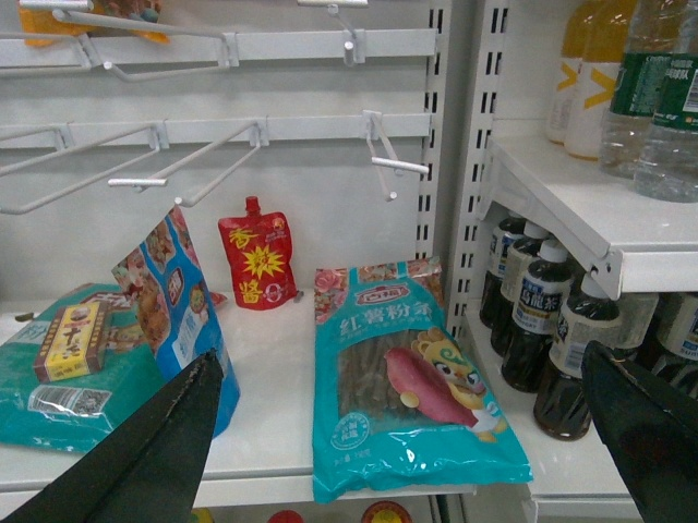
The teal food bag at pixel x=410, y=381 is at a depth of 46.9 cm.
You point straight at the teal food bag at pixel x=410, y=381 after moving 4.9 cm right and 27.0 cm down.
